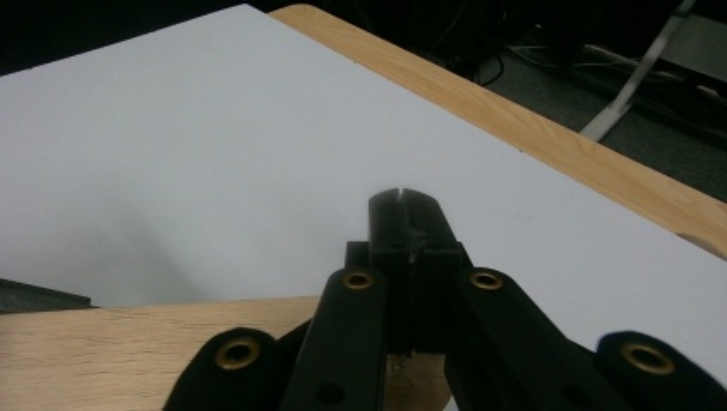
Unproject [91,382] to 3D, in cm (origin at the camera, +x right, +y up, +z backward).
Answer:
(-5.6, -3.7, -7.7)

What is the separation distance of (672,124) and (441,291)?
187.7 cm

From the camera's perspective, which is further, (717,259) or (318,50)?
(318,50)

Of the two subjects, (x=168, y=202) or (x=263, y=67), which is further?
(x=263, y=67)

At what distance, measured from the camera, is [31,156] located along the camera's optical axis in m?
0.287

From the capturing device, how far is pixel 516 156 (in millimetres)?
319

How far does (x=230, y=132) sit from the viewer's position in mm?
319

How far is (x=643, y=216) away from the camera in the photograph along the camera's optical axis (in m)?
0.310

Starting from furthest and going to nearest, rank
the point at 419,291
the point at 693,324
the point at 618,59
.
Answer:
the point at 618,59, the point at 693,324, the point at 419,291

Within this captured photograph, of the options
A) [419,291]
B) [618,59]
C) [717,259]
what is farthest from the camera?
[618,59]

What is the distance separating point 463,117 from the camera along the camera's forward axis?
15.17 inches

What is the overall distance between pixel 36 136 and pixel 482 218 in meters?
0.362

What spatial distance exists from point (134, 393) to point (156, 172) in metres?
0.245

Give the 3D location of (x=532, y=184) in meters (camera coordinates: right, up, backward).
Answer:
(0.136, 0.017, -0.298)

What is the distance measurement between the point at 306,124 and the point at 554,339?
0.302m

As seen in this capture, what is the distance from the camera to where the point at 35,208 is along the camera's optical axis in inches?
10.06

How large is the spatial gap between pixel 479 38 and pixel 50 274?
1.546m

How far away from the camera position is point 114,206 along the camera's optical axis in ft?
0.857

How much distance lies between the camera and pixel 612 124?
55.38 inches

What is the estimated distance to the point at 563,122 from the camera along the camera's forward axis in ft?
4.575

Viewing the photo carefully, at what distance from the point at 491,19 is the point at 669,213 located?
1.538 m

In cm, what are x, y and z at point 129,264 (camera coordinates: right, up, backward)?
(-14.6, -3.7, -23.2)

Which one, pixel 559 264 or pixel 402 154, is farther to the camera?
pixel 402 154
